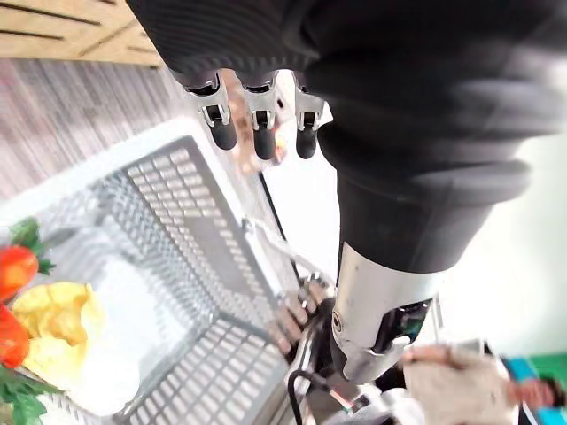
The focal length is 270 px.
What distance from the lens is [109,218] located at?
393mm

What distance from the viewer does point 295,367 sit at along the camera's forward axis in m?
0.23

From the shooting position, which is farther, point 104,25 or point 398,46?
point 104,25

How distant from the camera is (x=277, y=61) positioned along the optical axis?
3.02 inches

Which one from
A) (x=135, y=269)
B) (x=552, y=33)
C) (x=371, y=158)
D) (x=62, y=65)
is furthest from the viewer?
(x=62, y=65)

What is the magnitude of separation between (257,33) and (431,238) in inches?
2.94

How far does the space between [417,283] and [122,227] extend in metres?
0.43

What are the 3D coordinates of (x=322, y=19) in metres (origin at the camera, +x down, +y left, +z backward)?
(-0.040, -0.006, -0.053)

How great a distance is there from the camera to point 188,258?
1.500 ft

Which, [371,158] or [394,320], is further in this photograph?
[394,320]

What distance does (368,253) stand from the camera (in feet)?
0.33

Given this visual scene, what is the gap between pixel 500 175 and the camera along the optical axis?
66mm

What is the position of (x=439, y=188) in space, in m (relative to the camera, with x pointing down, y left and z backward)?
(-0.008, -0.036, -0.065)

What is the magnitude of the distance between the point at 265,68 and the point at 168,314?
468 millimetres

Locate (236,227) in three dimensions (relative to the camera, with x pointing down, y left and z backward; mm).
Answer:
(9, 67, -334)

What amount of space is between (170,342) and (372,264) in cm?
45.9

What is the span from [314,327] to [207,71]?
21.2 centimetres

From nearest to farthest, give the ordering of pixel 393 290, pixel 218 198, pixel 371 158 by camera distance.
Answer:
pixel 371 158 → pixel 393 290 → pixel 218 198

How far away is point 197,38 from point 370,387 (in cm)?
26.6

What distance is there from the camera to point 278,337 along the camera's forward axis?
0.862 feet

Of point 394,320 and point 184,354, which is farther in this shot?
point 184,354

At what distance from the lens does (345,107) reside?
63 millimetres

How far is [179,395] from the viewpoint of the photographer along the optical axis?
0.40 m
